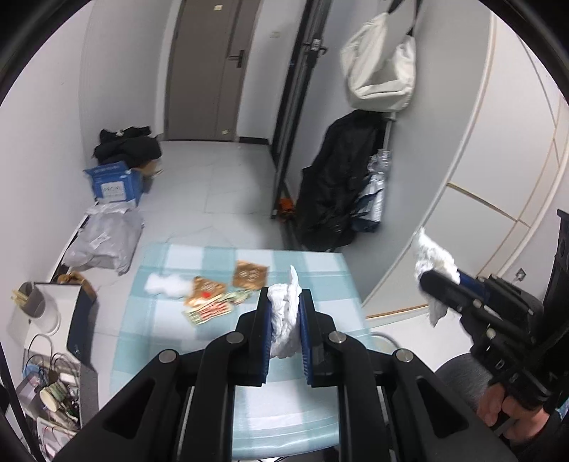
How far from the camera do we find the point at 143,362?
24.3cm

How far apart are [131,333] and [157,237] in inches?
33.39

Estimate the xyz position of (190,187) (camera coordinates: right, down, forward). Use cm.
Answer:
(-65.0, -38.3, 138.8)

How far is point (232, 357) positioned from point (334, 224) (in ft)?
1.82

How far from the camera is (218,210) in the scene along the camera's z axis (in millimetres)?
1261

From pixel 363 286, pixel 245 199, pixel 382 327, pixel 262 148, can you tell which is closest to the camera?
pixel 363 286

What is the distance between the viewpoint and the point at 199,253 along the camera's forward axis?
0.43 m

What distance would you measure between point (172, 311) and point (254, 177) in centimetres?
147.9

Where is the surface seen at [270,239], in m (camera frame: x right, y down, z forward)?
(-0.070, -0.019, 1.158)

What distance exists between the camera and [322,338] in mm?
80

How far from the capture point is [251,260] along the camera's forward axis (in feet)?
1.45

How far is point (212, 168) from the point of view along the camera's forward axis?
1.67m

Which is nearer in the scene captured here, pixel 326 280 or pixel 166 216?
pixel 326 280

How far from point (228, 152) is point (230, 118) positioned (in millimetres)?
484

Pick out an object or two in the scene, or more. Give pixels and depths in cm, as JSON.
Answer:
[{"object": "crumpled tissue", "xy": [282, 320], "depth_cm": 10.9}, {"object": "worktop", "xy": [313, 263], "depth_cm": 47.6}]

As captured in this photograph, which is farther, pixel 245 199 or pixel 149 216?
pixel 245 199

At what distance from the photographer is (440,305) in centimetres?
11.4

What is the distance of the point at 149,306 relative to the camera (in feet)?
1.03
